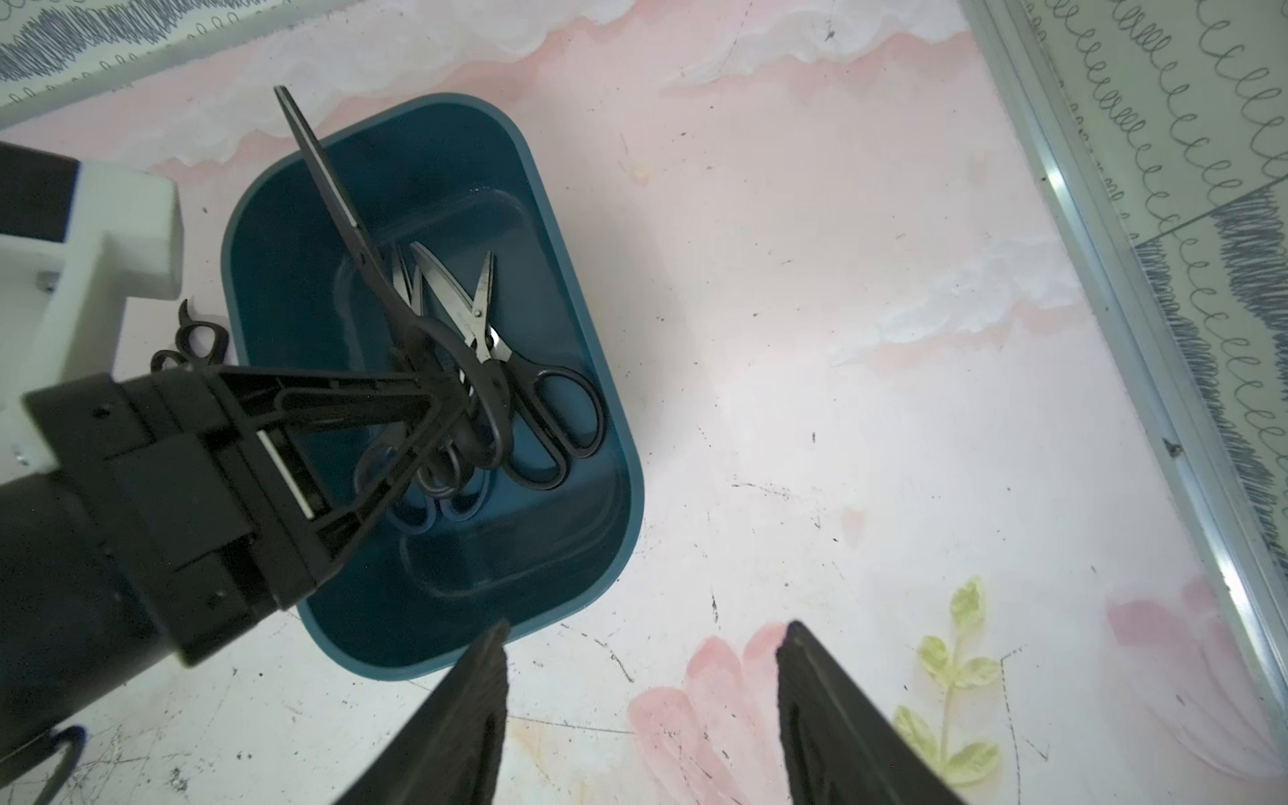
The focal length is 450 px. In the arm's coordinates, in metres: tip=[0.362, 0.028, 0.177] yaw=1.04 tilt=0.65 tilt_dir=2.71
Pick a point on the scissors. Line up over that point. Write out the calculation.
Scissors: at (520, 376)
Going straight down, the gripper lands at: (661, 549)
Gap right in the image ≈ -0.080 m
Gap up in the image ≈ 0.090 m
Image right, in the arm's axes = (cos(yaw), sin(yaw)) = (cos(1.04), sin(1.04)) = (0.506, 0.862)
Image up, in the arm's axes = (-sin(yaw), cos(yaw)) = (-0.862, 0.506)
Move = gap right × image right + gap up × image up = -0.080 × (0.506, 0.862) + 0.090 × (-0.862, 0.506) = (-0.118, -0.023) m
Target = tip + move = (0.362, 0.028) + (-0.118, -0.023) = (0.244, 0.005) m
Distance to move = √((-0.118)² + (-0.023)²) = 0.120 m
Lined up before the move (within 0.02 m)? 0.120 ≥ 0.02, so no
